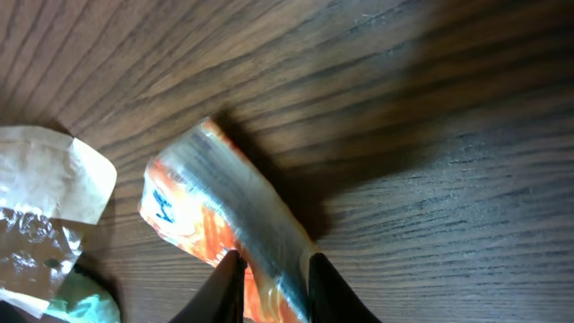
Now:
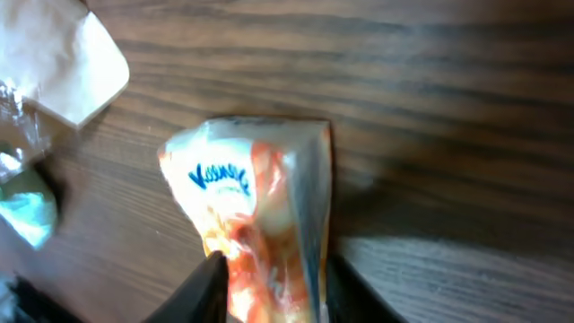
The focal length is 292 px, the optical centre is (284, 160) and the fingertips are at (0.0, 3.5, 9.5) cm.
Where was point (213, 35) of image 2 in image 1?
[150, 116]
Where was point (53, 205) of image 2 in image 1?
[112, 303]
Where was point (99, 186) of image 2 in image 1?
[136, 269]
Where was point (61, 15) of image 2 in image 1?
[55, 148]
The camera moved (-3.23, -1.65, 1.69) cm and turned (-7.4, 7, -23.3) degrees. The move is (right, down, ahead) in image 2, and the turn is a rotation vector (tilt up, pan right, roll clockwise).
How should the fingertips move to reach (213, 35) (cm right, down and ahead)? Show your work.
In image 1: (150, 116)
Lens distortion: small
With the camera's turn undone = (150, 116) rotated by (7.4, -7, 23.3) degrees = (138, 10)
Shift in x = 138 - 213 = -75 px
Pixels from centre = 138 - 284 = -146 px
Depth = (focal length · move right - pixels from centre · move ahead) / shift = (292 · (-3.23) - (-146) · 1.69) / (-75) = (-943.16 - (-246.74)) / (-75) = -696.42 / (-75) = 9.3 cm
Right of the camera = (x - centre x) · depth / focal length = (213 - 284) · 9.3 / 292 = -2.3 cm
Down from the camera = (y - centre y) · depth / focal length = (35 - 160) · 9.3 / 292 = -4.0 cm
Offset = (right, down, depth) - fingertips = (-2.3, -4.0, 9.3) - (0.0, 3.5, 9.5) = (-2.3, -7.5, -0.2) cm
Is that point where the fingertips would close? no
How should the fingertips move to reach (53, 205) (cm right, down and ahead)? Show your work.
In image 1: (112, 303)
Lens distortion: small
With the camera's turn undone = (112, 303) rotated by (7.4, -7, 23.3) degrees = (30, 181)
Shift in y = 181 - 205 = -24 px
Pixels from centre = 181 - 160 = 21 px
Depth = (focal length · move down - pixels from centre · move ahead) / shift = (292 · (-1.65) - 21 · 1.69) / (-24) = (-481.8 - 35.49) / (-24) = -517.29 / (-24) = 21.6 cm
Right of the camera ≈ -17.3 cm
Down from the camera ≈ 3.4 cm
Offset = (right, down, depth) - fingertips = (-17.3, 3.4, 21.6) - (0.0, 3.5, 9.5) = (-17.3, -0.1, 12.1) cm
Is that point where the fingertips would close? no
